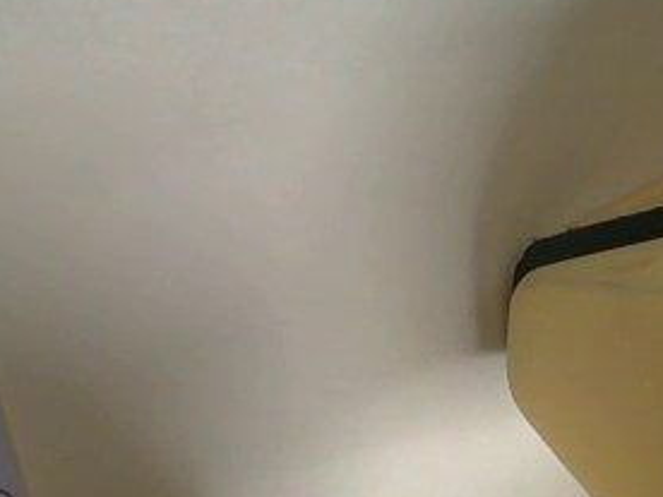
Prompt: Estimate the distance between the camera and the spot at pixel (426,464). Give it in mm.
Response: 108

Prompt: Along the viewing direction, how far away is the spot at pixel (90,392), in mm?
Response: 85

Prompt: The spot at pixel (656,435) or the spot at pixel (587,87): which one is nearer the camera?
Response: spot at pixel (656,435)

Prompt: Between the spot at pixel (455,488) and the spot at pixel (32,13), what's closest to the camera?
Response: spot at pixel (32,13)

Prompt: Along the viewing direction, how far away is the spot at pixel (462,219), in mm?
Response: 108

Prompt: dist the spot at pixel (587,87) to the spot at pixel (426,464), in mm?
Response: 49

